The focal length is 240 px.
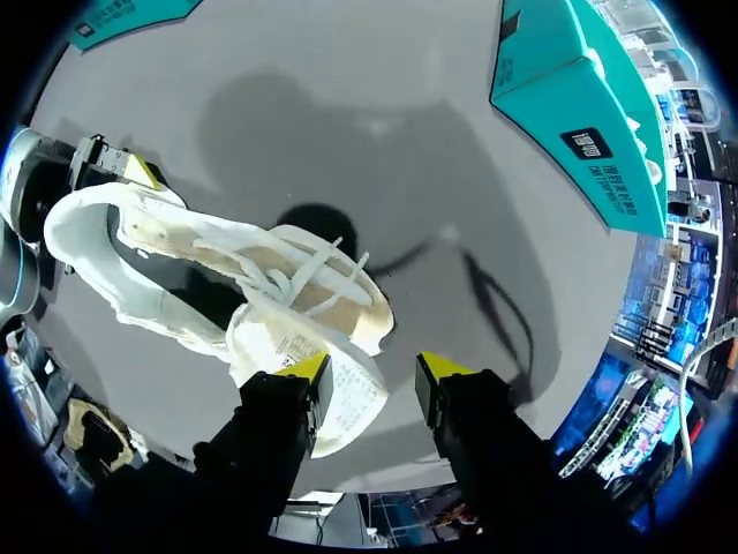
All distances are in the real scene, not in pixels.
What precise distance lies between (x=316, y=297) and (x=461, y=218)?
0.16 metres

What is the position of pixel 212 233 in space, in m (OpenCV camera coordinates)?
(-0.127, -0.026, 0.162)

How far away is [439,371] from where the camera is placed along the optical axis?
97 mm

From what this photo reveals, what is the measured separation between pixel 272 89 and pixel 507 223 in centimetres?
27.9

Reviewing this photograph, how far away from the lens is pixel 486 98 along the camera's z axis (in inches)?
8.21

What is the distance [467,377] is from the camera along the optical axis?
3.52 inches

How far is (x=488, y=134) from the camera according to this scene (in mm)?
218

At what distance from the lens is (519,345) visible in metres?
0.29

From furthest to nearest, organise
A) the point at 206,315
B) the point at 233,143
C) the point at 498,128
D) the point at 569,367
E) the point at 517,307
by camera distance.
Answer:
1. the point at 569,367
2. the point at 517,307
3. the point at 498,128
4. the point at 206,315
5. the point at 233,143

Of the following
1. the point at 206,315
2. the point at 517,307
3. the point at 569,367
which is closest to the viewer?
the point at 206,315

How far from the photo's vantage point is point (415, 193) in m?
0.21

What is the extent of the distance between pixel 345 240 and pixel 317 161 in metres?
0.07

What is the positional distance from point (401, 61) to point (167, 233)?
0.28 m

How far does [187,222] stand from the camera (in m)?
0.16

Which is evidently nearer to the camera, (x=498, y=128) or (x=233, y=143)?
(x=233, y=143)

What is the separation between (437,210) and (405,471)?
400 mm

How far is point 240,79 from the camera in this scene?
15.4cm

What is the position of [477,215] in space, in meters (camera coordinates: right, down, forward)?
(0.107, -0.052, 0.233)

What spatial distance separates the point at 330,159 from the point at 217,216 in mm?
111

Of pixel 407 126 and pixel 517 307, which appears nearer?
pixel 407 126

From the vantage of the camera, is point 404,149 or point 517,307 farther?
point 517,307

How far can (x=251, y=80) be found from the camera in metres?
0.16

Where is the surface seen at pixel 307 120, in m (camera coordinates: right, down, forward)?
(-0.058, -0.126, 0.180)
